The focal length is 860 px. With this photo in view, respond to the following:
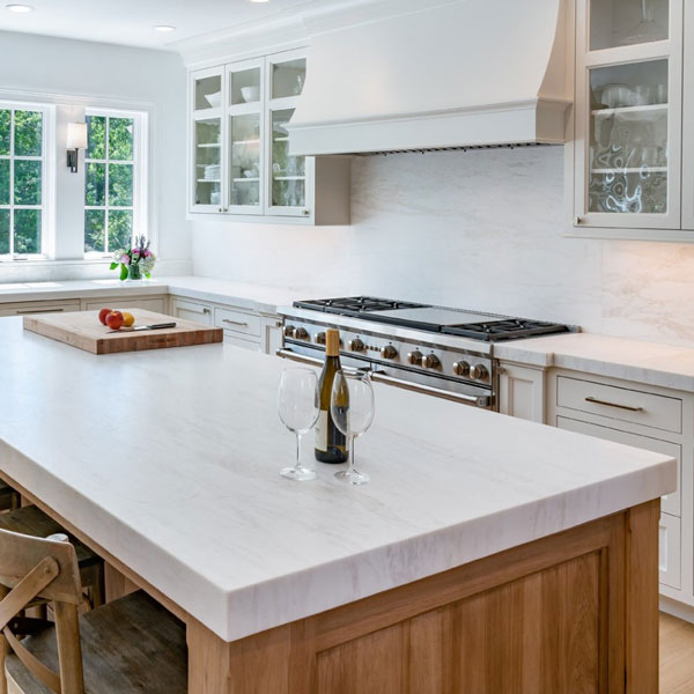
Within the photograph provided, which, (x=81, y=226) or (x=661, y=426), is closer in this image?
(x=661, y=426)

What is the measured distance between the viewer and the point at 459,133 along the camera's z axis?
371 centimetres

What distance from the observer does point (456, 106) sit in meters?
3.69

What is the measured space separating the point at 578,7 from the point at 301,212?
6.72ft

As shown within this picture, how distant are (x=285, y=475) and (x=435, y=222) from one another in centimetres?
306

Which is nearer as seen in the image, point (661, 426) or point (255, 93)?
point (661, 426)

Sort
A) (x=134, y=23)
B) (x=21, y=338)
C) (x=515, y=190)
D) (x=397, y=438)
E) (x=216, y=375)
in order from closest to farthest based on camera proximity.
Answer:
(x=397, y=438) → (x=216, y=375) → (x=21, y=338) → (x=515, y=190) → (x=134, y=23)

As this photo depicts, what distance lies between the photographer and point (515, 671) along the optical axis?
160 cm

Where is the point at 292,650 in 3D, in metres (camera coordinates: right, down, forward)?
(-0.08, 0.45, 1.26)

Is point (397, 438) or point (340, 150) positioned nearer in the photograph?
point (397, 438)

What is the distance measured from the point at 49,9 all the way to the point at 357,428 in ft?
13.6

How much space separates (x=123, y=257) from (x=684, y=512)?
4.13m

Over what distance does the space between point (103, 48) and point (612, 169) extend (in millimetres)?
3933

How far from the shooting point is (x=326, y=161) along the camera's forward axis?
192 inches

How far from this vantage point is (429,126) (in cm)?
385

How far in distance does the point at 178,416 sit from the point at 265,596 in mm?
1022

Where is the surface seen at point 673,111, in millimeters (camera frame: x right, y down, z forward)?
(1159, -835, 3041)

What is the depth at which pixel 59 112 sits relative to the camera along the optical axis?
5.75 m

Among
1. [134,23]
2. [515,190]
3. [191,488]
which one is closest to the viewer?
[191,488]

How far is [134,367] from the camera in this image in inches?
110

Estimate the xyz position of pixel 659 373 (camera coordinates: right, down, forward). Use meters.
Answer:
(1.07, 0.09, 2.92)

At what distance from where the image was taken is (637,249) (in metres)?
3.58

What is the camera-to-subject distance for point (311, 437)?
199 centimetres
